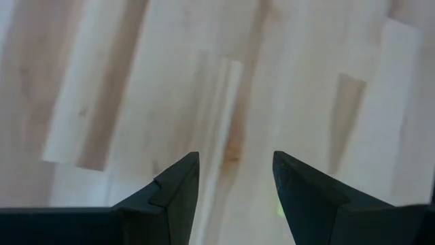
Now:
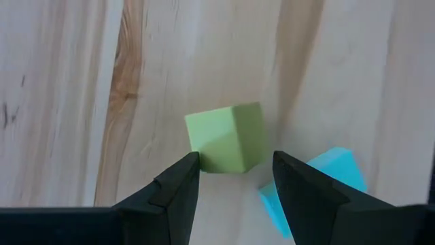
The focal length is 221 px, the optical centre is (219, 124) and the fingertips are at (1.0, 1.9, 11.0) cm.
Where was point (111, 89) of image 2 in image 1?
[222, 154]
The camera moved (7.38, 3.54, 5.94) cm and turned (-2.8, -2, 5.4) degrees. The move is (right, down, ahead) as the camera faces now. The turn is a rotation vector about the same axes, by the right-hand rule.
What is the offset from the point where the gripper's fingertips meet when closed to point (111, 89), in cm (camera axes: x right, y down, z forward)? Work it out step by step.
Same point in image 1: (222, 154)
Lens distortion: small
Corrected for the turn = (222, 154) rotated by (2.8, 2, -5.4) degrees = (232, 142)
Disparity in x = 232 − 111 = 121 px
Pixels from centre = 232 − 219 = 13 px
Depth = (focal length × move right − pixels from centre × move ahead) / disparity = (221 × 7.38 − 13 × 5.94) / 121 = (1630.98 − 77.22) / 121 = 1553.76 / 121 = 12.8 cm
Right of the camera = (x − centre x) × depth / focal length = (111 − 219) × 12.8 / 221 = -6.3 cm
Down from the camera = (y − centre y) × depth / focal length = (89 − 124) × 12.8 / 221 = -2.0 cm
From the fingertips = (right, down, depth) − fingertips = (-6.3, -2.0, 12.8) − (1.0, 1.9, 11.0) = (-7.3, -3.9, 1.8) cm
Between the fingers? no
